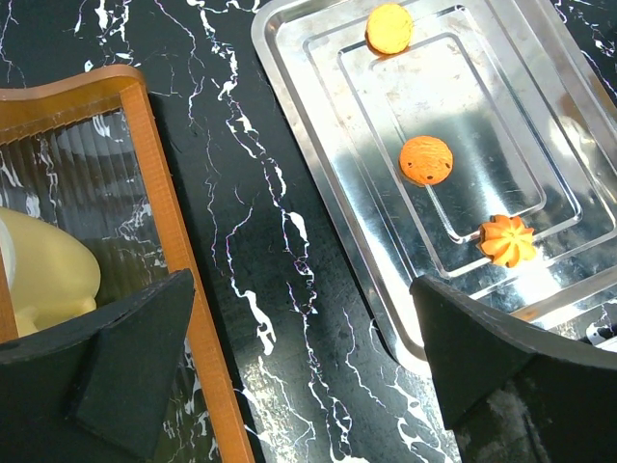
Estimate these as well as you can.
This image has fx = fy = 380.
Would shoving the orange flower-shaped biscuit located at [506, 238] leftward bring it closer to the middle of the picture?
Yes.
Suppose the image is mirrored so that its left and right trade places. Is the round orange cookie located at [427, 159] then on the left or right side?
Left.
